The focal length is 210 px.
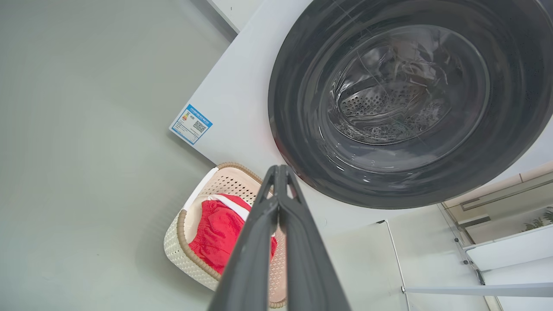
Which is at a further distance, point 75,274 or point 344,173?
point 344,173

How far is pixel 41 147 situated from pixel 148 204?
21.1cm

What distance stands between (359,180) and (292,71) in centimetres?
30.6

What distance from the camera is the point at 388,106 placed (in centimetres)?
45.1

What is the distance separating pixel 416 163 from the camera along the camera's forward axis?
19.02 inches

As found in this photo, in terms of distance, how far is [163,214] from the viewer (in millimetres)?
478

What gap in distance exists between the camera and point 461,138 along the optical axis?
1.380ft

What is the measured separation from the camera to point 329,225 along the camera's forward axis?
694mm

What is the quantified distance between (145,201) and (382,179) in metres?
0.551

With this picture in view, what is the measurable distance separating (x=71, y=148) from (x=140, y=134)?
0.142 metres

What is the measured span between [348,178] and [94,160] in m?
0.558

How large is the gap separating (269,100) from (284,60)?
0.279ft

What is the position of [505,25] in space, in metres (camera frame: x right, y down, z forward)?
(0.318, -0.194, 0.274)

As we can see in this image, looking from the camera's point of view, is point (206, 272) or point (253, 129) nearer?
point (206, 272)

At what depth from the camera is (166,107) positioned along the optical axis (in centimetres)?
59.6

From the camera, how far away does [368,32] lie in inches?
13.39

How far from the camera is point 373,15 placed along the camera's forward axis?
318 mm

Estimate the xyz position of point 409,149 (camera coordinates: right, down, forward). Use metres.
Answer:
(0.304, -0.034, 0.487)

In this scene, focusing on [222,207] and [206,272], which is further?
[222,207]

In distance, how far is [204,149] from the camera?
60.1 centimetres

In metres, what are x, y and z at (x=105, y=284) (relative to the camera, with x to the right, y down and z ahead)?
(-0.300, 0.210, 0.352)
